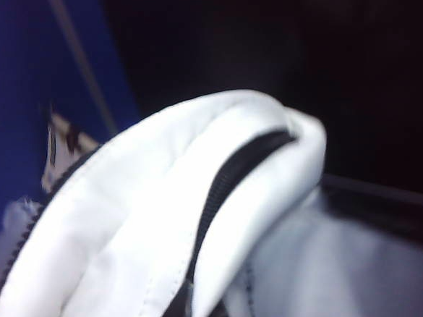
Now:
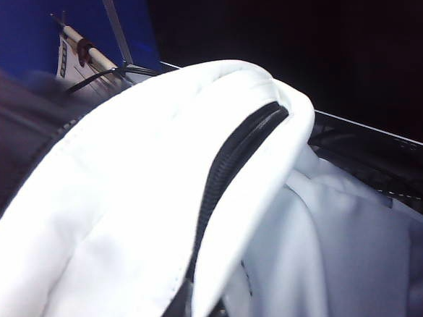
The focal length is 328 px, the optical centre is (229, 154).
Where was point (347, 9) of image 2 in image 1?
[324, 77]
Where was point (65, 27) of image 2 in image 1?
[53, 116]
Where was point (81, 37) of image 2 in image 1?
[69, 123]
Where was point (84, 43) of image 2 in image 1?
[73, 128]
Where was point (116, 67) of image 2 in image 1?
hidden
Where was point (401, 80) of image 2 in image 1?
[388, 136]
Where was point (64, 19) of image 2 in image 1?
[52, 105]
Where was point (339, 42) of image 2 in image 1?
[322, 107]
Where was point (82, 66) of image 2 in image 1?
[72, 152]
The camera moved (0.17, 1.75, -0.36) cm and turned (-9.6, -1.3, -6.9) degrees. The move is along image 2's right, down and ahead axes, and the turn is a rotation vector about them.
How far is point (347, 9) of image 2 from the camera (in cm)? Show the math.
Match in image 1: (324, 77)
Lens distortion: small
Corrected for the turn = (324, 77) rotated by (9.6, 1.3, 6.9) degrees = (350, 29)
Disparity in y = 29 - 9 = 20 px
Pixels from centre = 29 - 154 = -125 px
Depth = (focal length · move down - pixels from centre · move ahead) / disparity = (328 · 1.75 - (-125) · (-0.36)) / 20 = (574 - 45) / 20 = 529 / 20 = 26.4 cm
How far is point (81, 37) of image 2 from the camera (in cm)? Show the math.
Match in image 1: (69, 123)
Lens distortion: small
Corrected for the turn = (69, 123) rotated by (9.6, 1.3, 6.9) degrees = (81, 48)
Disparity in y = 48 - 37 = 11 px
Pixels from centre = 48 - 154 = -106 px
Depth = (focal length · move down - pixels from centre · move ahead) / disparity = (328 · 1.75 - (-106) · (-0.36)) / 11 = (574 - 38.16) / 11 = 535.84 / 11 = 48.7 cm
